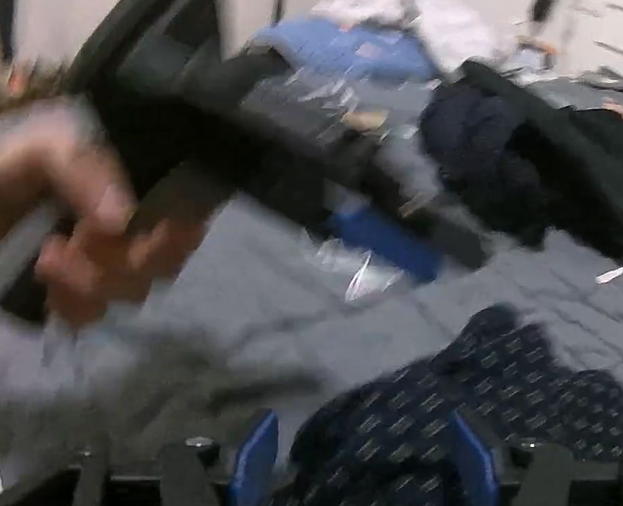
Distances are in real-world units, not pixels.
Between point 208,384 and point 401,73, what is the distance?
0.955 metres

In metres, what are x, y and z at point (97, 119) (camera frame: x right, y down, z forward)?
(-0.085, -0.054, 0.187)

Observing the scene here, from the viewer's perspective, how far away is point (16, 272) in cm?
18.6

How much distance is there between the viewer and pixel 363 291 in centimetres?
40.8

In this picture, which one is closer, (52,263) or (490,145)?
(52,263)

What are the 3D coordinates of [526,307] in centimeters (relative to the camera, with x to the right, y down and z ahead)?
(18.3, 4.5, 41.0)

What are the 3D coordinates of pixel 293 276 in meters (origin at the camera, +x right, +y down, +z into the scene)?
(-0.014, 0.019, 0.414)

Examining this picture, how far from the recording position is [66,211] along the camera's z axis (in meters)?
0.192

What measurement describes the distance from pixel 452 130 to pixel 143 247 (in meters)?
0.435

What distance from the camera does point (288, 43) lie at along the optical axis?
1100 millimetres

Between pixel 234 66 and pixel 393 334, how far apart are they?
25.5 centimetres

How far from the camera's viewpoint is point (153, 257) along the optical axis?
204 millimetres

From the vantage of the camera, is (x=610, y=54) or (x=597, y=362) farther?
(x=610, y=54)

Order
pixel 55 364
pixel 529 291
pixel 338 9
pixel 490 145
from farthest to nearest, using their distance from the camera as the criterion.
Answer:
1. pixel 338 9
2. pixel 490 145
3. pixel 529 291
4. pixel 55 364

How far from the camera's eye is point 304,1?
2.056 meters

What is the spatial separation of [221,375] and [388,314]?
14.0 cm

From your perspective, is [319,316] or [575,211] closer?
[319,316]

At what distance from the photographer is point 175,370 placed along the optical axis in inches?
12.59

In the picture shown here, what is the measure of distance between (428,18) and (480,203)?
2.822 ft

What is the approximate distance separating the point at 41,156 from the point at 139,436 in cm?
16.9

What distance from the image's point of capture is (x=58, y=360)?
313mm

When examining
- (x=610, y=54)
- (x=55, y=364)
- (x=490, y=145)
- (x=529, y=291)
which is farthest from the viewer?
(x=610, y=54)

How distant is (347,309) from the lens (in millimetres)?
389
